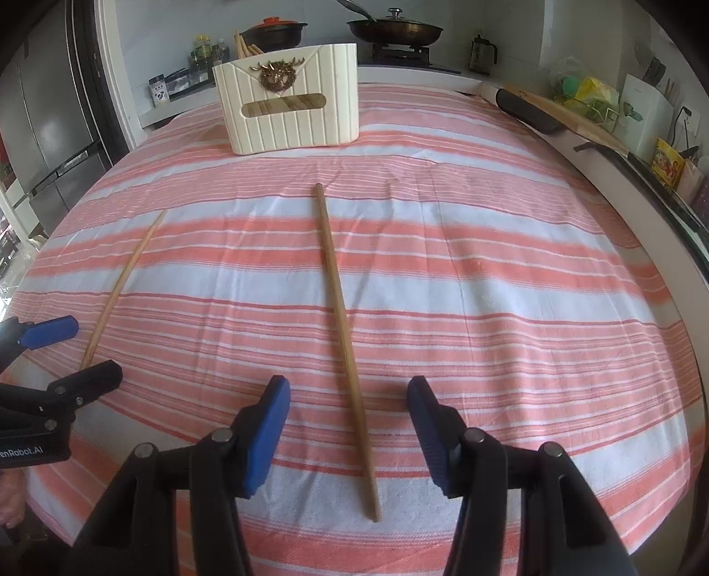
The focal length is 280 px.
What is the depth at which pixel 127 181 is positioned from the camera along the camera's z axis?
30.8 cm

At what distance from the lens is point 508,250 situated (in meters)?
0.18

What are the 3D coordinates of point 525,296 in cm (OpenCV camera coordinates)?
(11.1, 0.3, 15.6)

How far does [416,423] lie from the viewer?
0.322 feet

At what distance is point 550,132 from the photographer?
12.98 inches

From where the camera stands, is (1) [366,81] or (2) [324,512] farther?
(1) [366,81]

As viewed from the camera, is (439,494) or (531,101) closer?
(439,494)

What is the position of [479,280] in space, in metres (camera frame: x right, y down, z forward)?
(0.079, -0.006, 0.164)

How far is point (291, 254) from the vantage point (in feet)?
0.59

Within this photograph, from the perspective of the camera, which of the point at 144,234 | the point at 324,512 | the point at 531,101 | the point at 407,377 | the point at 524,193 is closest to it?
the point at 324,512

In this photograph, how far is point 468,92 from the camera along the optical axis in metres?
0.58

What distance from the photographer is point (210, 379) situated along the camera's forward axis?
0.405ft

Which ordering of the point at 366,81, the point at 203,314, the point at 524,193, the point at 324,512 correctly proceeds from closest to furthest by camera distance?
the point at 324,512 → the point at 203,314 → the point at 524,193 → the point at 366,81

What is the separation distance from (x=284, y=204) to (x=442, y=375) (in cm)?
17.7

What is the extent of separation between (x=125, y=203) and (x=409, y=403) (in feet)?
1.28

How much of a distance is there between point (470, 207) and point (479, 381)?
15.1 centimetres

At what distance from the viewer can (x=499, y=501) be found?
0.145ft

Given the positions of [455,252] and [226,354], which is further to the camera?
[455,252]

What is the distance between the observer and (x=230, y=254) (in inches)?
7.14

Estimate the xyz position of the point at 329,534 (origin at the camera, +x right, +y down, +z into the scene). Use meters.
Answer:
(-0.010, 0.098, 0.078)

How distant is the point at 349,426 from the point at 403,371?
0.122 feet

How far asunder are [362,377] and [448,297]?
0.07m

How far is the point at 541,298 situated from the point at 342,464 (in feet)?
0.51
